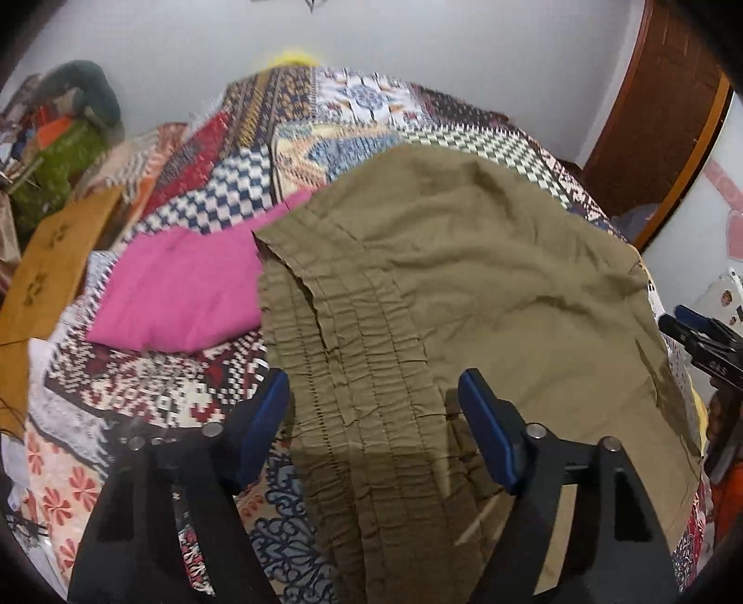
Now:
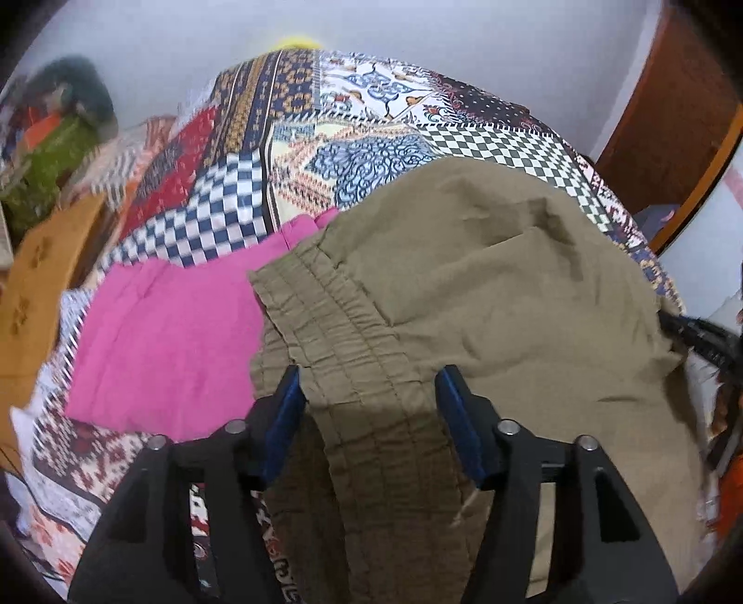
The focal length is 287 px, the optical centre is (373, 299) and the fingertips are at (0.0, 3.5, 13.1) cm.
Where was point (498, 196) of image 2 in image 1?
[441, 165]
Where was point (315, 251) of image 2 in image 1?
[303, 210]
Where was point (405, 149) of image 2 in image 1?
[383, 143]
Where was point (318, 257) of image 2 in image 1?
[306, 213]
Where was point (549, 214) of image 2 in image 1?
[481, 175]
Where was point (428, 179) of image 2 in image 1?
[392, 155]
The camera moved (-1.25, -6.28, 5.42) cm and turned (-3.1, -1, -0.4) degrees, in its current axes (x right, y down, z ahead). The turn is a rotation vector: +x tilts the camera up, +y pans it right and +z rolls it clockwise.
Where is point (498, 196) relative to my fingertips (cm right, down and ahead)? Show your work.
Same point in image 1: (441, 165)
Lens distortion: too large to triangulate
Depth: about 18.0 cm
Right of the camera: about 8.9 cm
Down from the camera: about -7.3 cm
From the fingertips = (right, down, depth) - fingertips = (8.9, -7.3, 18.0) - (0.0, 3.5, 13.1) = (8.9, -10.8, 4.9) cm
Between the fingers? no
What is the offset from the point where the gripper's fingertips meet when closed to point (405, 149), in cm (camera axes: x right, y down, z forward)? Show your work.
Same point in image 1: (383, 143)
Lens distortion: too large to triangulate
Depth: about 24.4 cm
Right of the camera: about 3.1 cm
Down from the camera: about -14.2 cm
From the fingertips = (right, down, depth) - fingertips = (3.1, -14.2, 24.4) - (0.0, 3.5, 13.1) = (3.1, -17.7, 11.3) cm
Between the fingers? no
